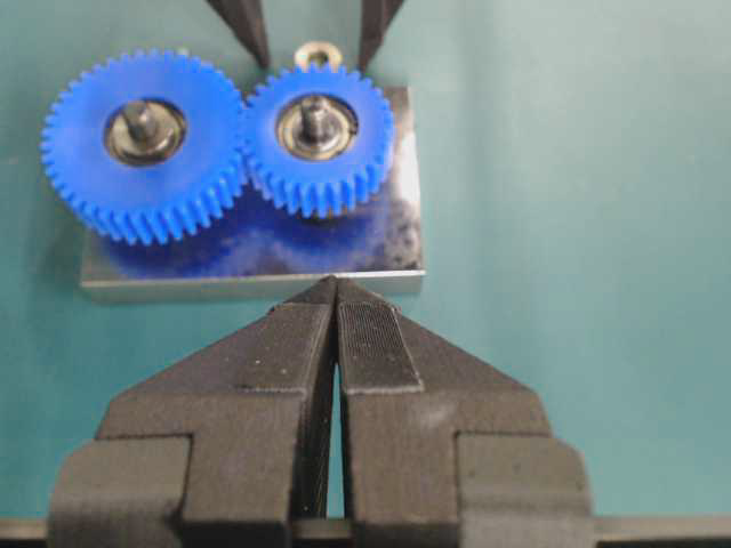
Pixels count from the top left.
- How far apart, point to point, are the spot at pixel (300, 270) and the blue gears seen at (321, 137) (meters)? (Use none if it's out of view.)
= 0.061
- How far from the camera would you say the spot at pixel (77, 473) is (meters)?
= 0.075
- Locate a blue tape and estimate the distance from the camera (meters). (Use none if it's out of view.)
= none
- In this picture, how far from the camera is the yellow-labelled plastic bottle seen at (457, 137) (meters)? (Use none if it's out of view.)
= none
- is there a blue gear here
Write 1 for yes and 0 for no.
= 1
